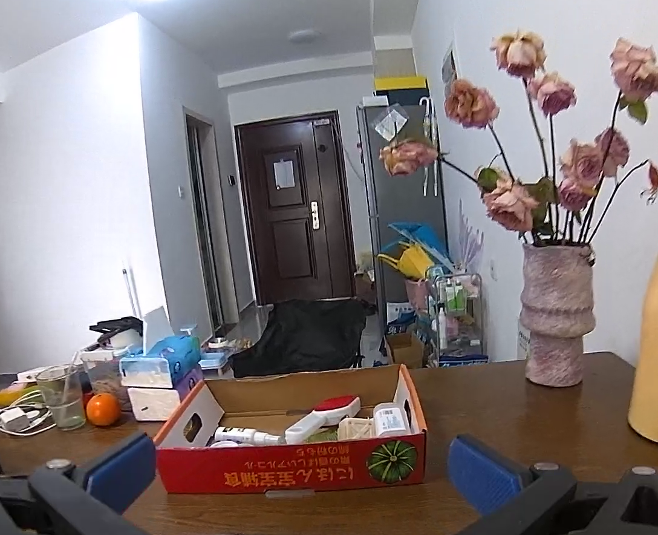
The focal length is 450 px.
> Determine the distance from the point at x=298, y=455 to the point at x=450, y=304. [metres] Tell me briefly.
approx 1.78 meters
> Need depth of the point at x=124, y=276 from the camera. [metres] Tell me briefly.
Estimated at 2.96 meters.
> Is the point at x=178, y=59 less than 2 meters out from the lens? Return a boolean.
false
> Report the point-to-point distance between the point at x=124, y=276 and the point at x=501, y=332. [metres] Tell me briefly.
Looks like 2.46 meters.
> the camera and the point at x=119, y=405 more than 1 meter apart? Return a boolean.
false
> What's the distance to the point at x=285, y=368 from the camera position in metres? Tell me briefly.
Approximately 1.95 meters.
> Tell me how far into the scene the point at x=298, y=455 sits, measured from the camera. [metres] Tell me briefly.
That's 0.47 meters.
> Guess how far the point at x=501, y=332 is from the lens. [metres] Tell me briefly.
1.93 meters from the camera.
